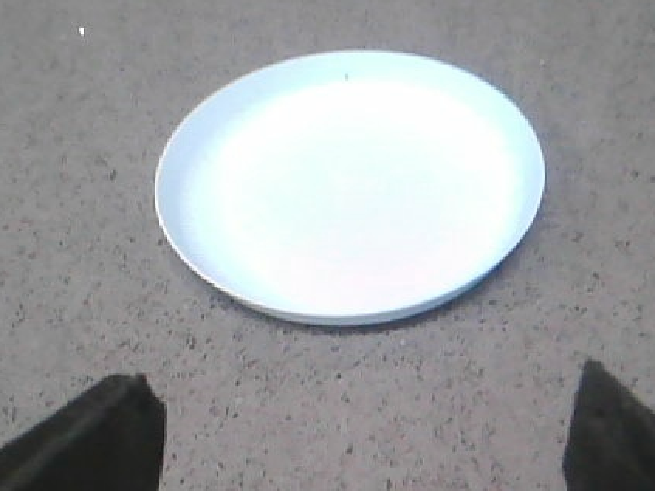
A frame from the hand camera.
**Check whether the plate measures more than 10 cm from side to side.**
yes

